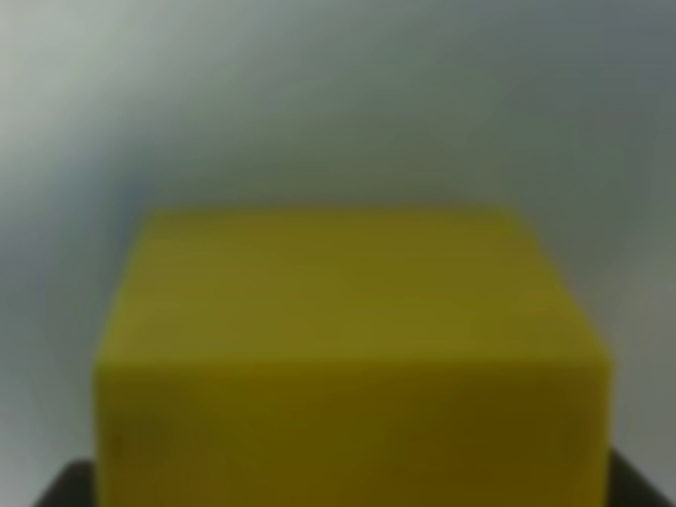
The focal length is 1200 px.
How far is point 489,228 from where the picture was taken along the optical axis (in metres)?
0.12

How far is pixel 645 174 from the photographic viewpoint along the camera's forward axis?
0.421ft

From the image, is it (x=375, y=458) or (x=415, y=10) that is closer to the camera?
(x=375, y=458)

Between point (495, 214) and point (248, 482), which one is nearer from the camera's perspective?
point (248, 482)

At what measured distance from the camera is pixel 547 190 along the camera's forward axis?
12.8 cm

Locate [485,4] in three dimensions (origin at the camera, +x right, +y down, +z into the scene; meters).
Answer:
(0.015, -0.025, 0.122)

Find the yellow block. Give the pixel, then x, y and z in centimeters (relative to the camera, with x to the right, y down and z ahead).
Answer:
(349,408), at (0.1, 1.2, 9.4)

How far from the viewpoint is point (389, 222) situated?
0.12 meters

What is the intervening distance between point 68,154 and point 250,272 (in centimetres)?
2.7

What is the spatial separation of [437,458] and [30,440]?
0.185 ft

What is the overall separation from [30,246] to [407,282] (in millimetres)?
43

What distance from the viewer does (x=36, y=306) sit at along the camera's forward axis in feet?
0.42

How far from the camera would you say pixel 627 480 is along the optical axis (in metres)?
0.11

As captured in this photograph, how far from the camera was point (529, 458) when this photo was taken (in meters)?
0.10

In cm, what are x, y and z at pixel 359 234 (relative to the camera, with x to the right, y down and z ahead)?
(0.2, -0.2, 12.2)

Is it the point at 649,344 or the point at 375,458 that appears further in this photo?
the point at 649,344

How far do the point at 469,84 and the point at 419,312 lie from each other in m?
0.03

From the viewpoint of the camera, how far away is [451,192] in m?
0.13
